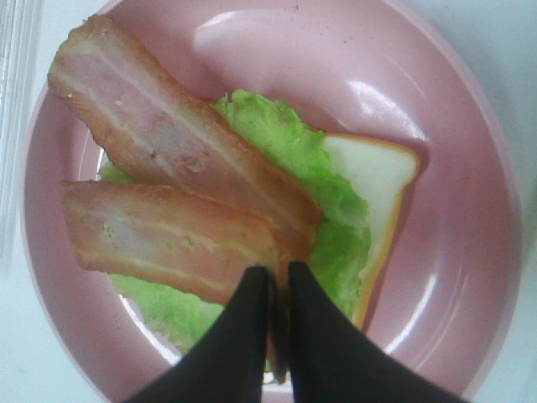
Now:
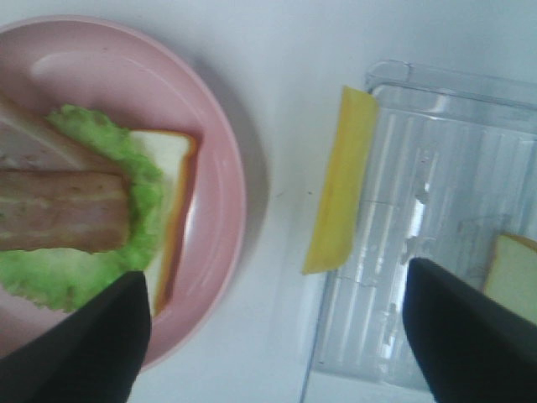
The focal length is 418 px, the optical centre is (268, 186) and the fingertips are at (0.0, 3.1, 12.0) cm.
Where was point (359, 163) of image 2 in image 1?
out of view
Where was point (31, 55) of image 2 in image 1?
[196, 15]
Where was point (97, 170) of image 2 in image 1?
[276, 192]
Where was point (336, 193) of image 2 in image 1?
out of view
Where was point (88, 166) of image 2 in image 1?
[263, 183]
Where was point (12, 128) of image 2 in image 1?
[170, 117]
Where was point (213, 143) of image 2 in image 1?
[448, 164]
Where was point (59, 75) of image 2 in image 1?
[231, 46]
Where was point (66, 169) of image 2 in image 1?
[233, 182]
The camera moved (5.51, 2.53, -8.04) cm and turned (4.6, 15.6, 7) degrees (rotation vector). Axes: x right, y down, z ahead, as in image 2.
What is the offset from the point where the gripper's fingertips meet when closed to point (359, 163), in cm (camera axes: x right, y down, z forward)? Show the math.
Same point in image 1: out of view, so can't triangulate
Depth ≈ 20.1 cm
Right of the camera = (x − centre x) × depth / focal length = (359 − 268) × 20.1 / 418 = 4.4 cm
Down from the camera = (y − centre y) × depth / focal length = (163 − 186) × 20.1 / 418 = -1.1 cm
From the fingertips = (right, down, depth) − fingertips = (4.4, -1.1, 20.1) − (0.0, 3.1, 12.0) = (4.4, -4.2, 8.1) cm
Between the fingers? no
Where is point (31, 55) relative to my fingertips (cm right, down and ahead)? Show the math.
Same point in image 1: (196, 15)
Lens distortion: small, but the shift is too small to rely on once the turn is undone
Depth ≈ 24.9 cm
Right of the camera ≈ -13.9 cm
Down from the camera ≈ -7.7 cm
From the fingertips = (right, down, depth) − fingertips = (-13.9, -7.7, 24.9) − (0.0, 3.1, 12.0) = (-13.9, -10.8, 12.9) cm
Between the fingers? no
